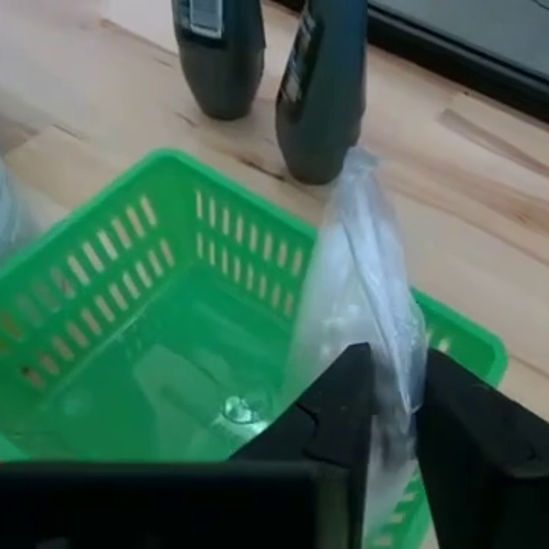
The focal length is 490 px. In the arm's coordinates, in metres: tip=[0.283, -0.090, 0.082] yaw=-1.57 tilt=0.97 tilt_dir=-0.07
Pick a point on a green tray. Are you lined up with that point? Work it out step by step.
Green tray: at (104, 353)
Spot straight below the gripper: (392, 360)
Error right in the image ≈ -0.101 m
Error up in the image ≈ 0.042 m
Image right, in the arm's axes = (cos(yaw), sin(yaw)) = (cos(-1.57), sin(-1.57)) = (0.001, -1.000)
Image up, in the arm's axes = (-sin(yaw), cos(yaw)) = (1.000, 0.001)
Move = error right * image right + error up * image up = -0.101 * (0.001, -1.000) + 0.042 * (1.000, 0.001) = (0.042, 0.101) m
Goal = tip + move = (0.283, -0.090) + (0.042, 0.101) = (0.325, 0.011) m
Length of the move = sqrt(0.042^2 + 0.101^2) = 0.109 m
Lined up (within 0.02 m)? 0.109 >= 0.02, so no
